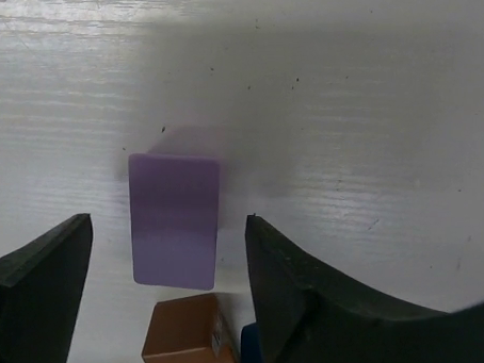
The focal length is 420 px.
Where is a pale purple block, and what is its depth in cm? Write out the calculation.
Position in the image: (172, 187)
Endpoints: (131, 221), (216, 221)
Apparent size = 216 - 131 = 85 px
Physical size ≈ 2.9 cm
Depth = focal length × physical size / apparent size = 420 × 2.9 / 85 = 14.3 cm
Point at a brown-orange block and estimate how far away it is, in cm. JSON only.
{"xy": [187, 340], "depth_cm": 16.5}
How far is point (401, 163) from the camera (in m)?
0.147
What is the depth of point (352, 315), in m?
0.062
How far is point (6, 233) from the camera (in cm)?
18.3
